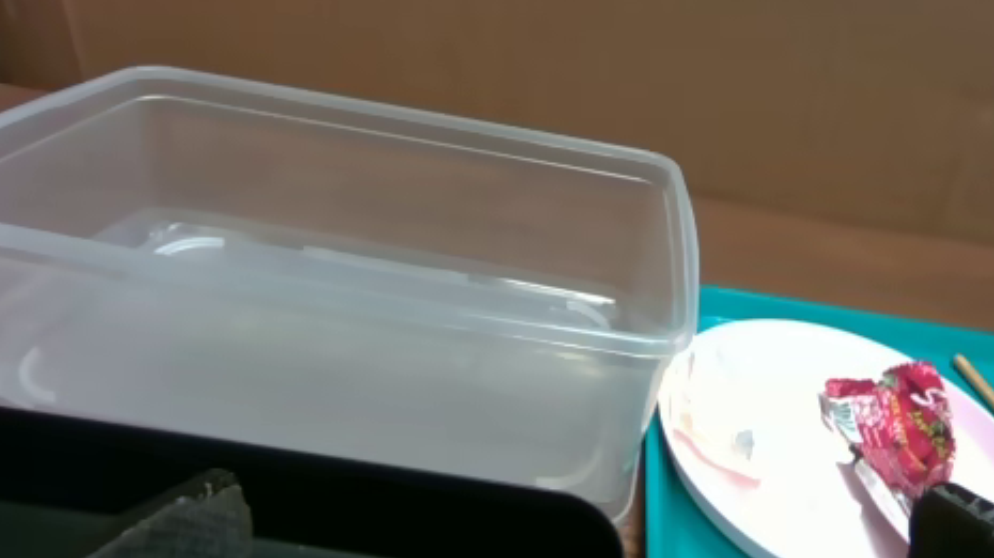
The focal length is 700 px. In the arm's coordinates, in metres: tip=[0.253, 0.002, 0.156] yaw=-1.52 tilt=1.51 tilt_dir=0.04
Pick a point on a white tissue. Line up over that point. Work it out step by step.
White tissue: at (706, 422)
Spot straight below the gripper: below the picture
Offset right in the picture: about 0.088 m
Offset up in the picture: about 0.196 m
Picture right, in the arm's axes = (cos(yaw), sin(yaw)) = (cos(-1.52), sin(-1.52)) = (0.051, -0.999)
Picture up, in the arm's axes = (-sin(yaw), cos(yaw)) = (0.999, 0.051)
Move = offset right * picture right + offset up * picture up = 0.088 * (0.051, -0.999) + 0.196 * (0.999, 0.051) = (0.200, -0.078) m
Target = tip + move = (0.253, 0.002) + (0.200, -0.078) = (0.453, -0.076) m
Distance to move = sqrt(0.200^2 + (-0.078)^2) = 0.215 m
Already lined up (within 0.02 m)? 0.215 >= 0.02, so no
